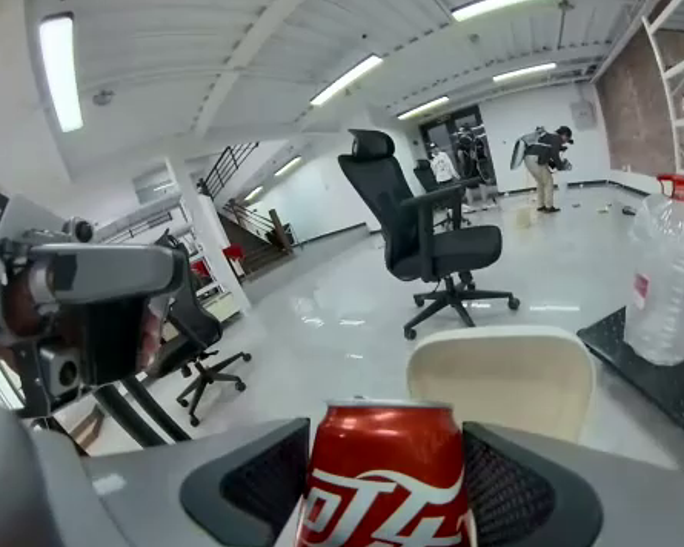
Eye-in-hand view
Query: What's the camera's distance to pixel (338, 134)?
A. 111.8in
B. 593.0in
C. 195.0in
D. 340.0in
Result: C. 195.0in
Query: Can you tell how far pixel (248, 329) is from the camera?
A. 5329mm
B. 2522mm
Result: B. 2522mm
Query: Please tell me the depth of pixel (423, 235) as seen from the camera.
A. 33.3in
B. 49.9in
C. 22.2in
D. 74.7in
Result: A. 33.3in
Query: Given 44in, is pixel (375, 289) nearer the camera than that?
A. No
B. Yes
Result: A. No
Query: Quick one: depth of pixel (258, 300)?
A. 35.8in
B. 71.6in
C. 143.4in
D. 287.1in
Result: C. 143.4in
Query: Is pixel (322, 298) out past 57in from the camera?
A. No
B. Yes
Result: B. Yes
